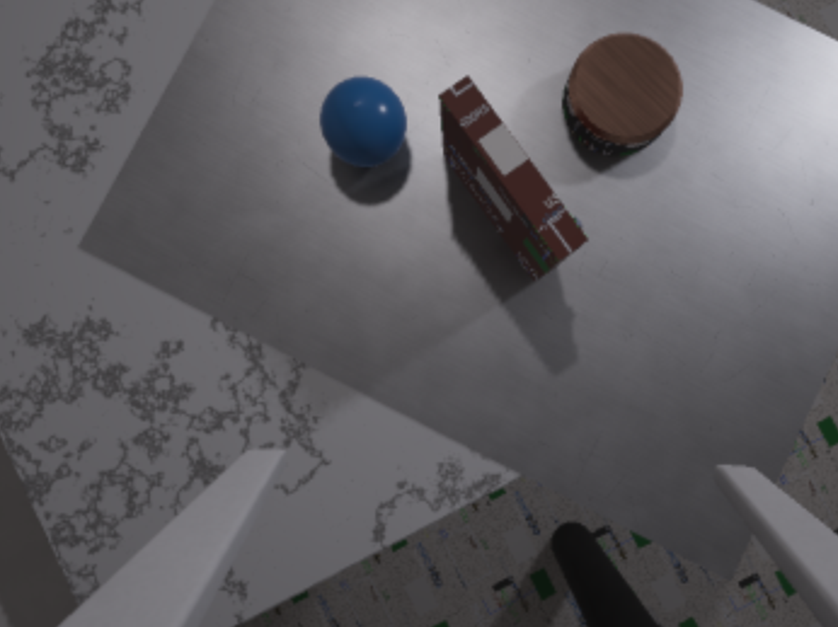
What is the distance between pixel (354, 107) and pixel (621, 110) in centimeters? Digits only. 19.2
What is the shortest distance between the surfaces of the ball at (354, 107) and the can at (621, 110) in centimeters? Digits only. 12.1
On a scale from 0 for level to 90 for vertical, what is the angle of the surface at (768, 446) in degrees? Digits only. 0
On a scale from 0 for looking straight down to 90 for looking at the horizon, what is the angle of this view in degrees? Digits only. 5
